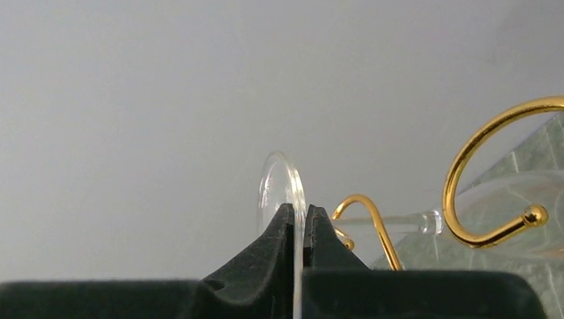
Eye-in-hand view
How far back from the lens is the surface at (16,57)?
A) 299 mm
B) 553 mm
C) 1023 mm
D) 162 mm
A
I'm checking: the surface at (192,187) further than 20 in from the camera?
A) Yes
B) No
B
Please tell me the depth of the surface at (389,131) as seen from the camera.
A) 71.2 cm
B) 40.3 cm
B
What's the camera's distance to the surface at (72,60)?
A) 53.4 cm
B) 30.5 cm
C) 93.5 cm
B
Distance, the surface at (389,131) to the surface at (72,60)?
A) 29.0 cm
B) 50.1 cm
A
